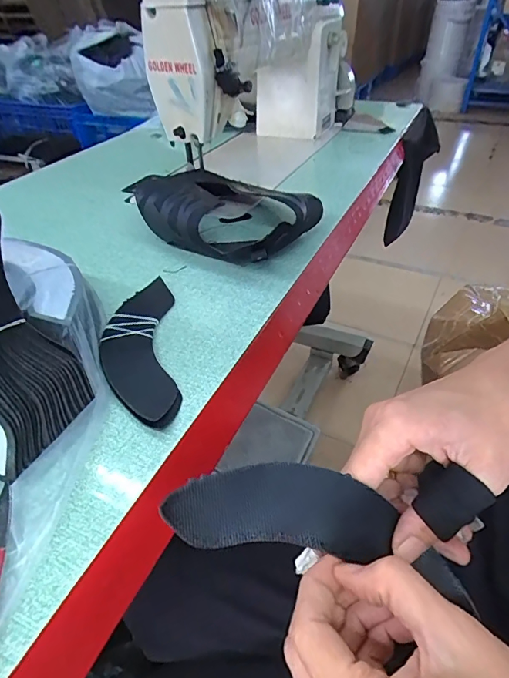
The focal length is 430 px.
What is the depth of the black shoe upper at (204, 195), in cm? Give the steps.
Endpoints: (124, 189), (308, 231)
Real size: about 21.8 cm
Apparent size = sqrt((308 - 124)^2 + (231 - 189)^2) = 189 px
Distance = focal length * real size / apparent size = 430 * 21.8 / 189 = 49.6 cm
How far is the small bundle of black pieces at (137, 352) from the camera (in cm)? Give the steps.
Endpoints: (155, 278), (166, 427)
Real size: about 12.1 cm
Apparent size = sqrt((166 - 155)^2 + (427 - 278)^2) = 149 px
Distance = focal length * real size / apparent size = 430 * 12.1 / 149 = 34.9 cm
